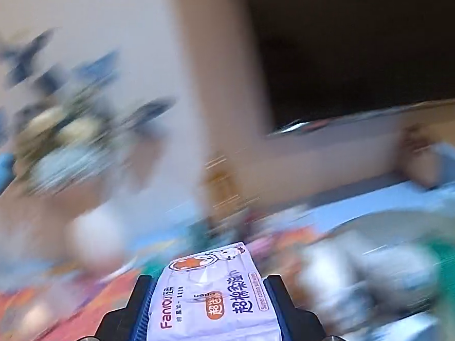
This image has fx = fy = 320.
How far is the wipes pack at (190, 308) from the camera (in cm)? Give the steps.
Actual size ≈ 3.7 cm
Opposite edges: (149, 317), (266, 293)
Apparent size = √((266 - 149)² + (317 - 293)²) = 119 px
Depth = focal length · actual size / apparent size = 320 · 3.7 / 119 = 9.9 cm
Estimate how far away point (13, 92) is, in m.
0.463
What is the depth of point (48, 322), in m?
0.384
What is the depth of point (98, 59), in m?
0.461
